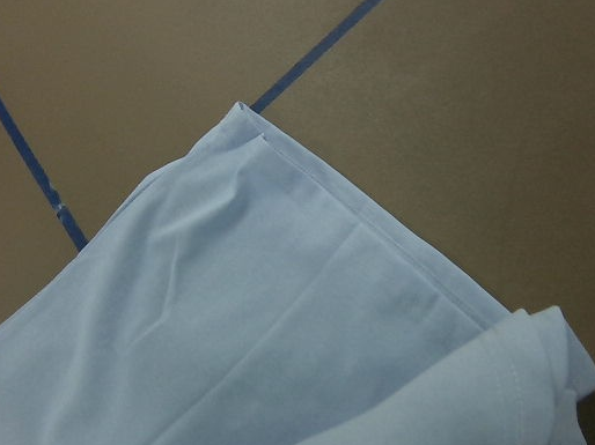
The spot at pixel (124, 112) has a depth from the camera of 0.428m.
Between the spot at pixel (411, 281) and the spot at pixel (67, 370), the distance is 0.234m.
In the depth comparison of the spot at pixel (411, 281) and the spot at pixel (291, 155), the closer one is the spot at pixel (411, 281).
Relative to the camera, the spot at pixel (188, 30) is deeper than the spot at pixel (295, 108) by 0.063m.
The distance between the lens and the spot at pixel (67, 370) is 0.358m.
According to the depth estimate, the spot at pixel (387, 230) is 0.318m from the camera.
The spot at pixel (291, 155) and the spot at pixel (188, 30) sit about 0.159m from each other.
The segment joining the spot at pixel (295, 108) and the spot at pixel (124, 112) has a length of 0.147m.
